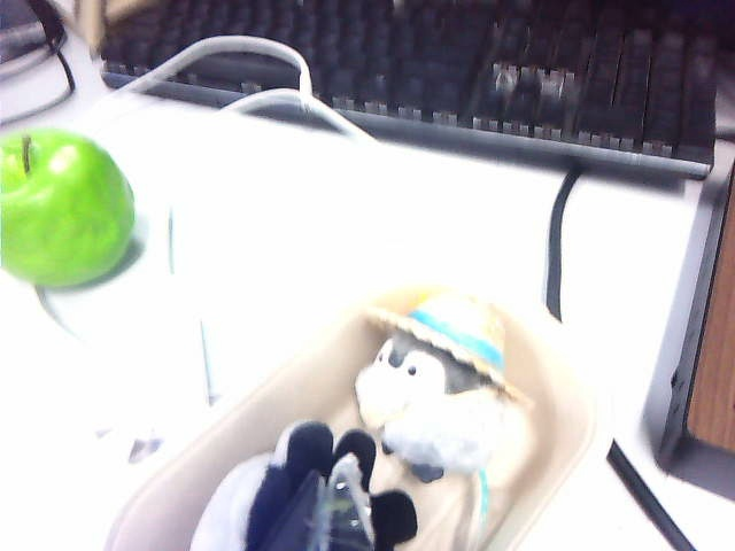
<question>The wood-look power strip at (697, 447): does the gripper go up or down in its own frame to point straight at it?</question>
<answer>It's down.</answer>
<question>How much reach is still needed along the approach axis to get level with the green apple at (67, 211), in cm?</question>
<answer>16.3 cm ahead.</answer>
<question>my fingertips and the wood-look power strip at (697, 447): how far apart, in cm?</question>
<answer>My estimate: 16.8 cm.</answer>
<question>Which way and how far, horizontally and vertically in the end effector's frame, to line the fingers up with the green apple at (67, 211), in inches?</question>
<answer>You'd move 5.5 in to the left and 0.9 in down.</answer>
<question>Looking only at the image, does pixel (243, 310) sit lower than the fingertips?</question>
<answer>No.</answer>
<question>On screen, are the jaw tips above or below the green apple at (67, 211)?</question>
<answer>In the photo, the jaw tips are below the green apple at (67, 211).</answer>
